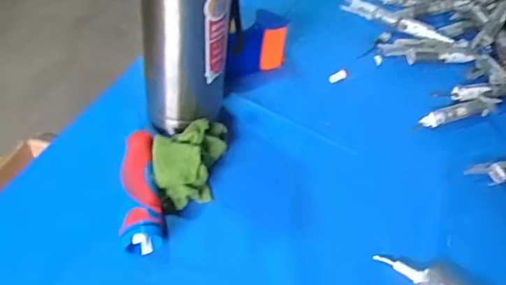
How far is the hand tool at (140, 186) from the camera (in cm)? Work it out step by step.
Edges: (142, 130), (141, 255)
True size parallel to the image plane ≈ 11.2 cm
Size in the image = √((142 - 141)² + (255 - 130)²) = 125 px
Focal length ≈ 500 px
Depth = focal length × true size / size in the image = 500 × 11.2 / 125 = 44.8 cm
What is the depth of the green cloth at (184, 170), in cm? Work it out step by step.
Edges: (199, 118), (199, 203)
True size parallel to the image plane ≈ 8.1 cm
Size in the image = 203 - 118 = 85 px
Depth = focal length × true size / size in the image = 500 × 8.1 / 85 = 47.6 cm
